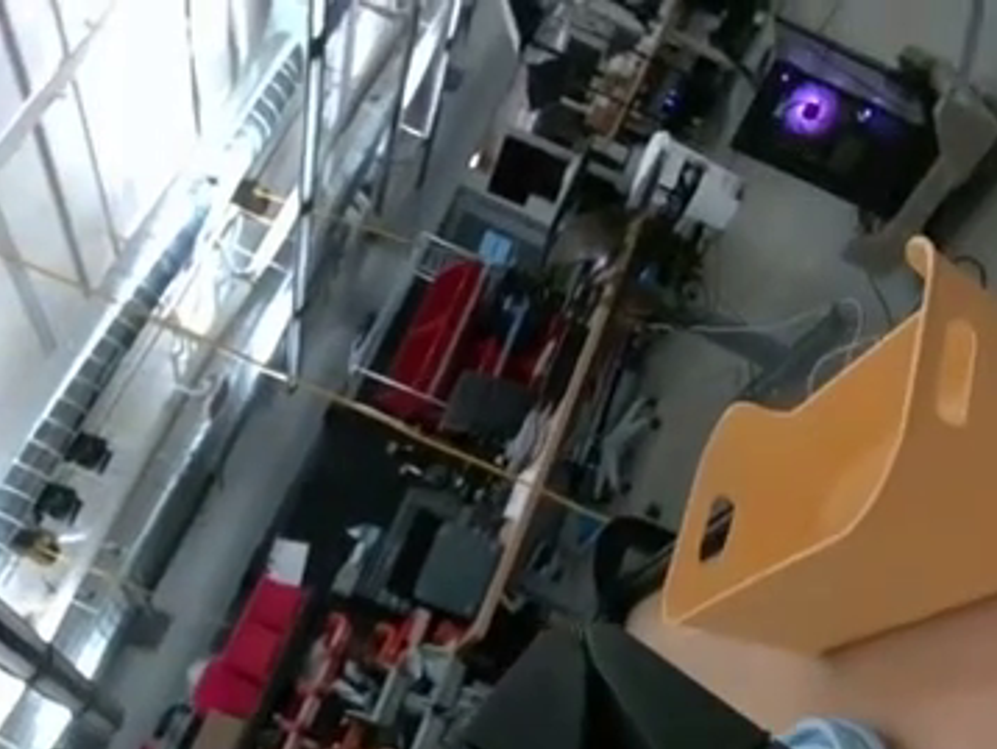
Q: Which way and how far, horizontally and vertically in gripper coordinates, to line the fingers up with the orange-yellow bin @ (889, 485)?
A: right by 13 cm, down by 5 cm
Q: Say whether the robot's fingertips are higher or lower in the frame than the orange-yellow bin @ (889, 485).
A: lower
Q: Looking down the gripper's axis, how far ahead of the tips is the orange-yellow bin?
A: about 20 cm
